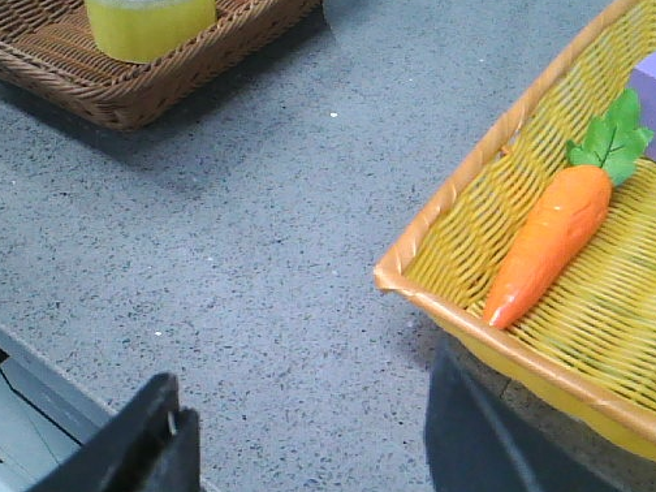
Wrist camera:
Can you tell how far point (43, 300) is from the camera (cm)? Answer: 38.1 cm.
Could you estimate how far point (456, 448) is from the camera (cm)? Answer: 9.8 cm.
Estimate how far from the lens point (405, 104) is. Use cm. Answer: 53.0 cm.
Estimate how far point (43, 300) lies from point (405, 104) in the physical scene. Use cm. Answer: 31.6 cm.
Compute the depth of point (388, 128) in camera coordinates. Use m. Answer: 0.509 m.
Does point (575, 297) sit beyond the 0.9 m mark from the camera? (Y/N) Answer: N.
